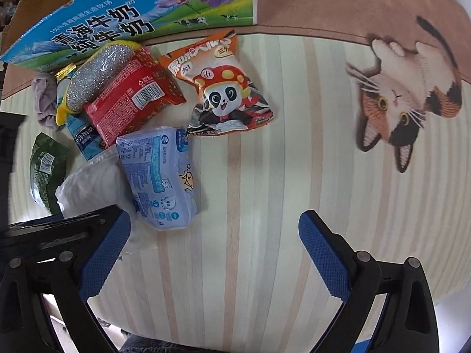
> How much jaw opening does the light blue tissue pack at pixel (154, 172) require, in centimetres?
About 6.8 centimetres
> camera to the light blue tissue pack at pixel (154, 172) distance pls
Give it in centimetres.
About 19.6 centimetres
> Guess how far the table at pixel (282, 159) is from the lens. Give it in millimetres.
About 210 millimetres
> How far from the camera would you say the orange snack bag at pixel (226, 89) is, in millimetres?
About 200 millimetres
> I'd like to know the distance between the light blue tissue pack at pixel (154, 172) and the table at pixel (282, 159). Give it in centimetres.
About 13.1 centimetres
